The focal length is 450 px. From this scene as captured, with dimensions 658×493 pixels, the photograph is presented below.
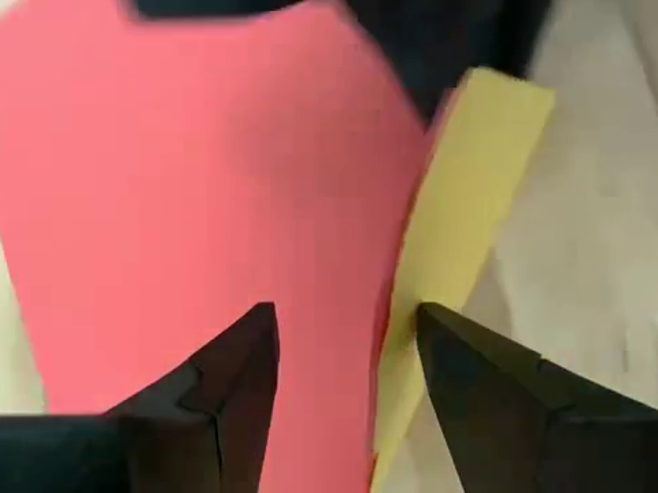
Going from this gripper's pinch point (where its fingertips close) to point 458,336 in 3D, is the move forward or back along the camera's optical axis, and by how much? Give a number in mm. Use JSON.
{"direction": "back", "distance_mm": 23}

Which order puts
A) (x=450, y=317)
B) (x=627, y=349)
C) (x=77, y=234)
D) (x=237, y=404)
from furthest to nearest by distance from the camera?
(x=77, y=234) → (x=627, y=349) → (x=450, y=317) → (x=237, y=404)

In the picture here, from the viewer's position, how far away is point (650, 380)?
15.0 cm

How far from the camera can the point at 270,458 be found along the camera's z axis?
16.2 centimetres

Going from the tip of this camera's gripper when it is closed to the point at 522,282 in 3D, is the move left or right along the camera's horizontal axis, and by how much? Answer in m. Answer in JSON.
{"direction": "right", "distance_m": 0.063}

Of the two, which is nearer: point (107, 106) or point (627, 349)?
point (627, 349)

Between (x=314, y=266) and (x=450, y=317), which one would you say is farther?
(x=314, y=266)

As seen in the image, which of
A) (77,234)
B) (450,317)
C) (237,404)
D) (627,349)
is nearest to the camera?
(237,404)

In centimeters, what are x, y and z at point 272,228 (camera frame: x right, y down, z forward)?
(-2.3, -0.7, 18.0)

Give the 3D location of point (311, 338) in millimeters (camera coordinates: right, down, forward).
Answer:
(-7, 35, 169)

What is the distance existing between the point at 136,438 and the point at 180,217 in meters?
0.162

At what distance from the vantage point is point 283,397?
166mm

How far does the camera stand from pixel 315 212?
17.8cm

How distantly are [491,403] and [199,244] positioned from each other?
0.139 meters

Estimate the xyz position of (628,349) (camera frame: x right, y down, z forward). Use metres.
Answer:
(0.101, 0.035, 0.153)

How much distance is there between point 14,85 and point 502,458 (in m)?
0.266

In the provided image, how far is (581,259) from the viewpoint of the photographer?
0.162 m

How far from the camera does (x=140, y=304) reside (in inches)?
7.19

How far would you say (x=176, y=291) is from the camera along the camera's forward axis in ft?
0.596

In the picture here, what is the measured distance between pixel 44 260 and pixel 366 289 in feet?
0.472

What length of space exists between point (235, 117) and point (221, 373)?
5.84 inches

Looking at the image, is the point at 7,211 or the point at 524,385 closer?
the point at 524,385

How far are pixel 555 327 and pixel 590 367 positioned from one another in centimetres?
1.7

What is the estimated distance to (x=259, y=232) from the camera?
0.181 m

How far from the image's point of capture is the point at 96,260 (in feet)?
0.624

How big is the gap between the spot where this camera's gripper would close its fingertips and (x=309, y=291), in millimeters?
65

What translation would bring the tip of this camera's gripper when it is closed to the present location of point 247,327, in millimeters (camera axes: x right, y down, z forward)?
(-23, -3, -23)
